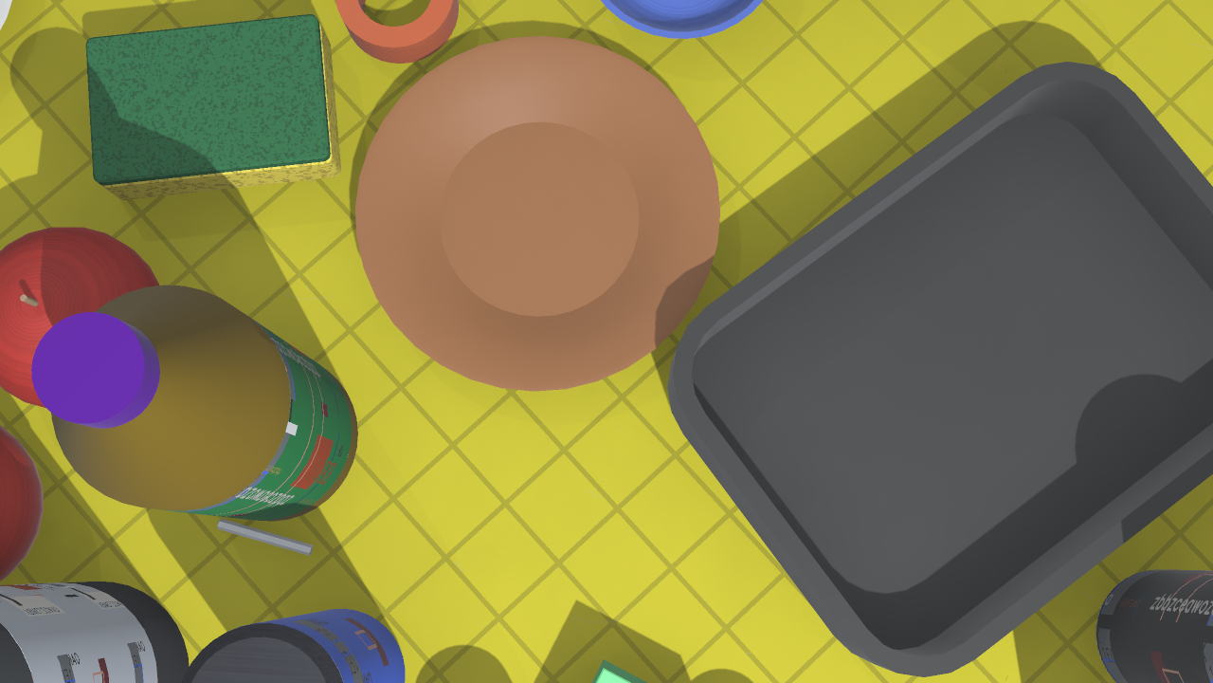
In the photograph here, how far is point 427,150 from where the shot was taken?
57.5cm

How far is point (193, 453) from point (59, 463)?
7.58 inches

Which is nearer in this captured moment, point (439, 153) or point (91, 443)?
point (91, 443)

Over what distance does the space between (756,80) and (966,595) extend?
23.3cm

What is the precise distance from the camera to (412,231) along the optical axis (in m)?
0.57

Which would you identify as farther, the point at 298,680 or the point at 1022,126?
the point at 1022,126

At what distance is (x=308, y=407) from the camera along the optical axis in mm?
472

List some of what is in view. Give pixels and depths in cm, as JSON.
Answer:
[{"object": "plate", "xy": [537, 213], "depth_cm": 57.8}]

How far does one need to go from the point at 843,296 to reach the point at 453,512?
0.610ft

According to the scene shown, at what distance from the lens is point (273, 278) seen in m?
0.58

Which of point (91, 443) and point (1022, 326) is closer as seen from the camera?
point (91, 443)

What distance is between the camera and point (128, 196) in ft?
1.89

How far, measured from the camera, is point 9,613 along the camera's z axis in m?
0.42

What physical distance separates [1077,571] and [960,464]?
2.67 inches

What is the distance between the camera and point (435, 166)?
577 millimetres

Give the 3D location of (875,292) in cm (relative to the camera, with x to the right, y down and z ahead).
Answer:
(11.3, -2.0, 57.3)

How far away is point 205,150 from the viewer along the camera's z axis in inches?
21.84

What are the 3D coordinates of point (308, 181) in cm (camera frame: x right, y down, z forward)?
(-12.7, -6.8, 58.4)
